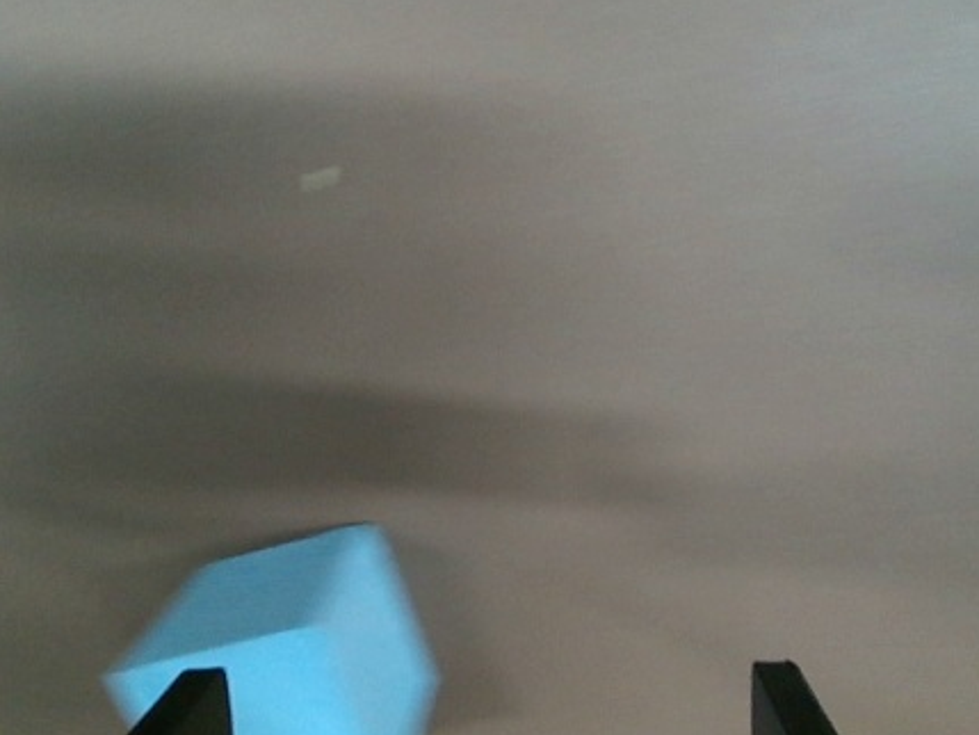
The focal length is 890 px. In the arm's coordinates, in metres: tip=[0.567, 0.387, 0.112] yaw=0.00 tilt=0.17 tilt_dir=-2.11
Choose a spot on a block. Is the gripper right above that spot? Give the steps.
Block: pixel (284, 685)
Going straight down, the gripper lands at: (544, 458)
Error right in the image ≈ -0.058 m
Error up in the image ≈ -0.032 m
Image right, in the arm's axes = (cos(yaw), sin(yaw)) = (cos(0.00), sin(0.00)) = (1.000, 0.000)
Image up, in the arm's axes = (-sin(yaw), cos(yaw)) = (0.000, 1.000)
Move = error right × image right + error up × image up = -0.058 × (1.000, 0.000) + (-0.032) × (0.000, 1.000) = (-0.058, -0.032) m
Goal = tip + move = (0.567, 0.387) + (-0.058, -0.032) = (0.509, 0.355) m
Length of the move = √((-0.058)² + (-0.032)²) = 0.066 m
Lined up (within 0.02 m)? 0.066 ≥ 0.02, so no
